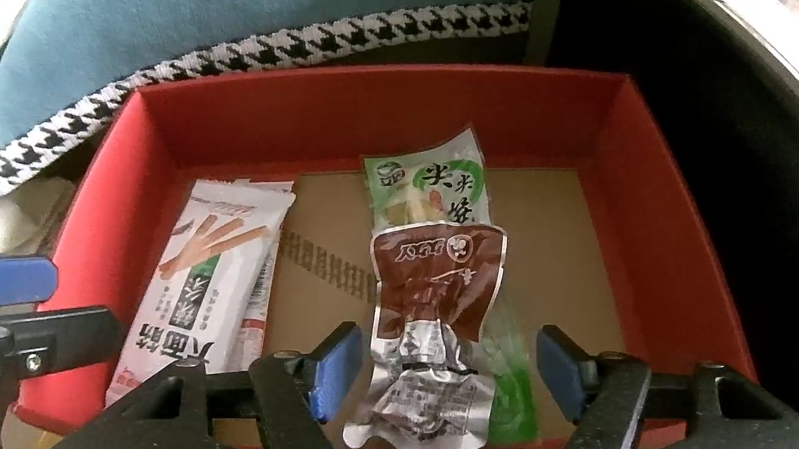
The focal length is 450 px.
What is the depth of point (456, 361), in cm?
17.3
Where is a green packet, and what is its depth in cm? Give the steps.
Location: (428, 183)
Opposite edges: (368, 190), (485, 175)
Size in pixels = sqrt((485 - 368)^2 + (190 - 175)^2) = 118 px
True size: about 6.5 cm
Distance = focal length * true size / size in pixels = 450 * 6.5 / 118 = 24.8 cm
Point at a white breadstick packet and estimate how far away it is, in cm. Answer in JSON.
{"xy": [211, 273], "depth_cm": 19.8}
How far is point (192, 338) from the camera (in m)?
0.178
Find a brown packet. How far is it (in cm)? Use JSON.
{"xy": [437, 280], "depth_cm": 20.0}
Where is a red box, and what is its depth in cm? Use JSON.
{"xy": [685, 244], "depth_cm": 18.6}
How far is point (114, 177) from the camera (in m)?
0.181
